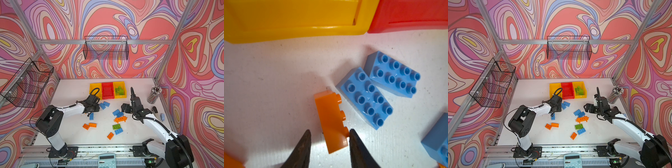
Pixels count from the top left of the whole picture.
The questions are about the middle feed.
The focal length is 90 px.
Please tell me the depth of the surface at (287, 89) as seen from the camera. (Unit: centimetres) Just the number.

10.1

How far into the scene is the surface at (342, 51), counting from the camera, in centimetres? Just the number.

11.8

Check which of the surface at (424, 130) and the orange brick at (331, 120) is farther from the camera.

surface at (424, 130)

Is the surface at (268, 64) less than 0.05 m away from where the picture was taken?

nope

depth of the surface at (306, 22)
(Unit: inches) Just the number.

2.9

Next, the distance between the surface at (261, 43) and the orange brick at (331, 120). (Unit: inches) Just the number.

4.1

